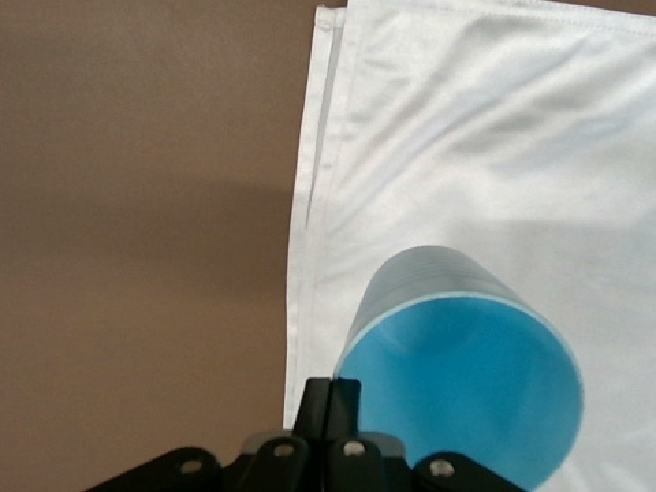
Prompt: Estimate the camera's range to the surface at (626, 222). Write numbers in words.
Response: Thirty-one centimetres.

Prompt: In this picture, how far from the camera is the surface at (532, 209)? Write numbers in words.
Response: Thirty-one centimetres.

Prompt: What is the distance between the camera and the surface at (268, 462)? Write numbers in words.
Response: Twelve centimetres.

